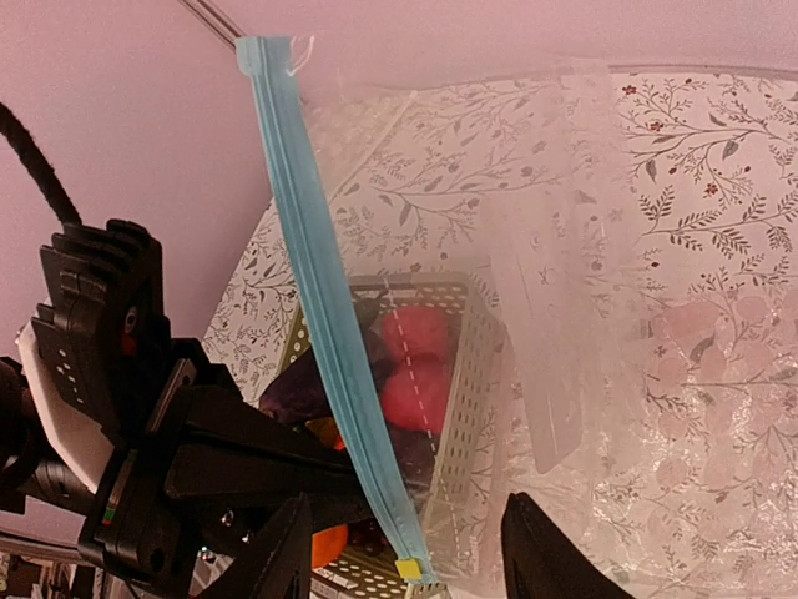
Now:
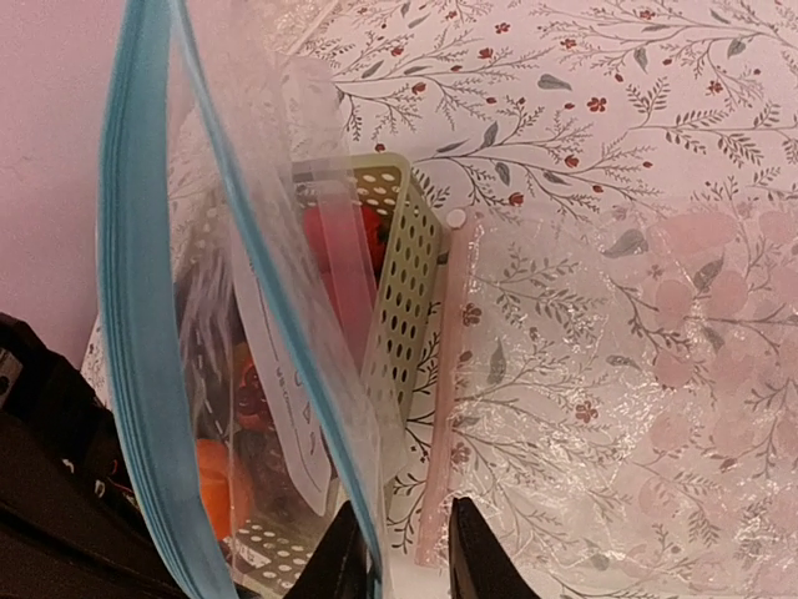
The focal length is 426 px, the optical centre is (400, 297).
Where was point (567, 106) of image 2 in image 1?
[593, 218]
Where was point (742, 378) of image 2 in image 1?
[730, 429]
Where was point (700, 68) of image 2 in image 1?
[699, 173]
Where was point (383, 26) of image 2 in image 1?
[439, 143]
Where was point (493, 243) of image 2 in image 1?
[536, 334]
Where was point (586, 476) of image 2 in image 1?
[608, 509]
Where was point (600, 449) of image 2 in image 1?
[619, 489]
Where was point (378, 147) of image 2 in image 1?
[442, 256]
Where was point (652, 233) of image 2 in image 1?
[656, 322]
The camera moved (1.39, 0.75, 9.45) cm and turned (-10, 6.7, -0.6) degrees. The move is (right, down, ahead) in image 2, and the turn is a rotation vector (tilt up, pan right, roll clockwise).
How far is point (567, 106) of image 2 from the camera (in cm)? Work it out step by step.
Same point in image 1: (593, 218)
Lens distortion: too large to triangulate
Estimated depth ≈ 30.7 cm
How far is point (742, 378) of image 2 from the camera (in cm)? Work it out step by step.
Same point in image 1: (730, 429)
Lens distortion: too large to triangulate
Estimated depth ≈ 20.3 cm
